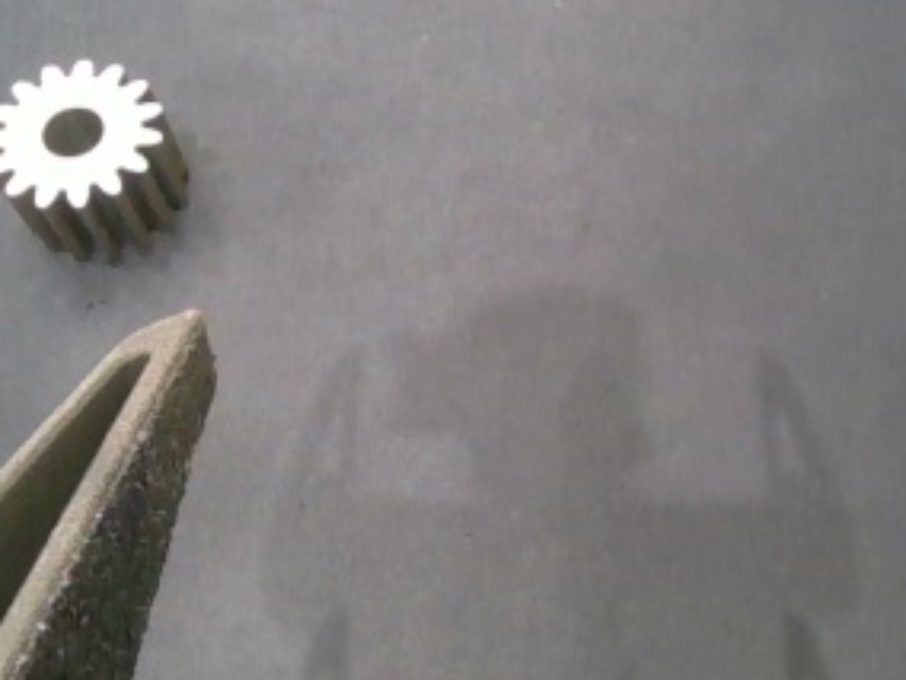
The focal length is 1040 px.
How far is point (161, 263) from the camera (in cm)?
25.6
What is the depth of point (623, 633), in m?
0.224
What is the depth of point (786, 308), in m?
0.256
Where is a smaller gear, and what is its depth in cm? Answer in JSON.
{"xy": [84, 151], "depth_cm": 25.0}
